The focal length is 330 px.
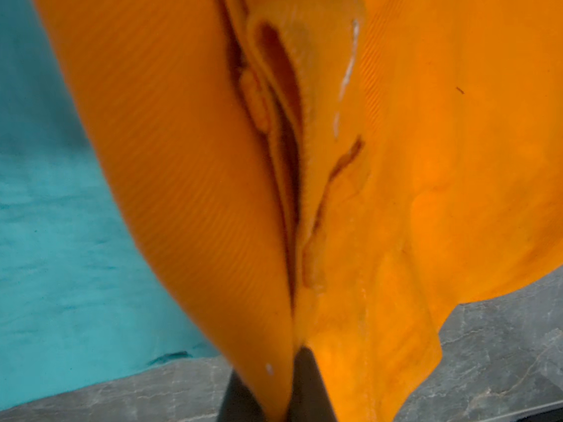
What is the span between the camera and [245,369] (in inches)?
2.81

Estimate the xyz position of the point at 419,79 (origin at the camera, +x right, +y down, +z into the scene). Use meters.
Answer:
(0.066, -0.060, 0.160)

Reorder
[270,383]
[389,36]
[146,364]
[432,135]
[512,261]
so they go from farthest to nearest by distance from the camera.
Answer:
1. [512,261]
2. [146,364]
3. [432,135]
4. [389,36]
5. [270,383]

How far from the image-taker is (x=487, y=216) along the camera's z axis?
9.47 inches

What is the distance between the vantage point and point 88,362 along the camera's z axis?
19.2 centimetres

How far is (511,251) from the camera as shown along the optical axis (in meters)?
0.272

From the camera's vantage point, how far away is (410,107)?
16.4cm

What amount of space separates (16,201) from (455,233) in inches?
9.96

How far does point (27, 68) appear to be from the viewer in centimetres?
13.0

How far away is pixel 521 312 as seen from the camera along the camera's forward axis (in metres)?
0.332

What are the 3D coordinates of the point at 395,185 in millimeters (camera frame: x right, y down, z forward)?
(59, -14, 177)

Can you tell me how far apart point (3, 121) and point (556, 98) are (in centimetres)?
30.9

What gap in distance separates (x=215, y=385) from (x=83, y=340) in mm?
89

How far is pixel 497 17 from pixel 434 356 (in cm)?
20.4

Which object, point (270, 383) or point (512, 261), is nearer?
point (270, 383)

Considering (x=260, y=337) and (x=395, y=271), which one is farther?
(x=395, y=271)

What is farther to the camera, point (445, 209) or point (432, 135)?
point (445, 209)

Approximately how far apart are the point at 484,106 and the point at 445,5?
0.223ft

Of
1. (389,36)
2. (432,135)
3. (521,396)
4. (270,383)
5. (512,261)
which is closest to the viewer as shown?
(270,383)

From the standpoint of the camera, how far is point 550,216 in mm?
268

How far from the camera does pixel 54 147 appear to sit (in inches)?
5.66

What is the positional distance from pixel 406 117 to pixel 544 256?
8.24 inches

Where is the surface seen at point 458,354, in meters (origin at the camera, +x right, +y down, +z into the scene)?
(0.156, 0.117, 0.318)
